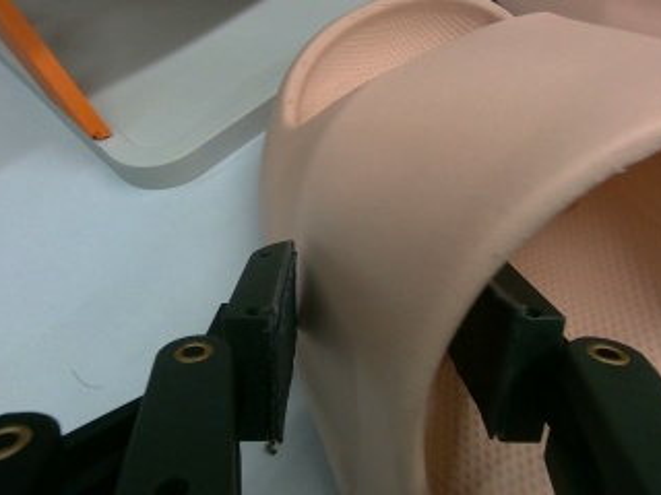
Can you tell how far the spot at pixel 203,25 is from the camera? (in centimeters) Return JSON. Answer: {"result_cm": 20.4}
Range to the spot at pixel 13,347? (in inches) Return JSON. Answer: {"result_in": 5.2}
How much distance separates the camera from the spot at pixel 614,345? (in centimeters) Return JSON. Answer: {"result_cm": 6.5}
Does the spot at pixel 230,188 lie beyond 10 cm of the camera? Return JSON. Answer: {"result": true}
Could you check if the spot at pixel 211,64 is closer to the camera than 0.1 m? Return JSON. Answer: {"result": false}
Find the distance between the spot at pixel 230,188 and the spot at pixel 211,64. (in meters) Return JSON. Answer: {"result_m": 0.063}
